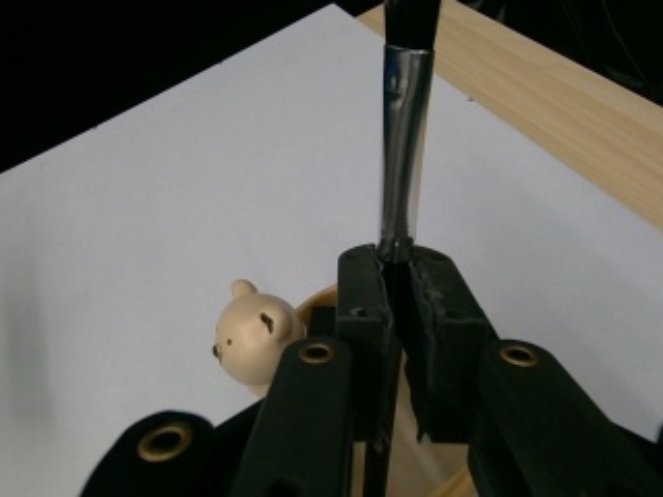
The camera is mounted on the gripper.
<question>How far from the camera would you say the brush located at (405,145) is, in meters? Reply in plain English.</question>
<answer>The depth of the brush located at (405,145) is 0.084 meters.</answer>
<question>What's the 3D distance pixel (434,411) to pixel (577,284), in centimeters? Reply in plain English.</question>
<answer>As the crow flies, pixel (434,411) to pixel (577,284) is 17.4 centimeters.</answer>
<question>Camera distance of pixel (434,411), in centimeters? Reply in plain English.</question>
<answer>Pixel (434,411) is at a depth of 7.6 centimeters.</answer>
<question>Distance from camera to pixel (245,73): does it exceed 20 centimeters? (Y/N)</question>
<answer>Y.</answer>
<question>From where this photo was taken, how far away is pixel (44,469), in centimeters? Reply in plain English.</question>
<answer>From the viewpoint of this photo, pixel (44,469) is 23.1 centimeters away.</answer>
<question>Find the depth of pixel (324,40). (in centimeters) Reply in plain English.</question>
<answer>The camera is separated from pixel (324,40) by 39.8 centimeters.</answer>
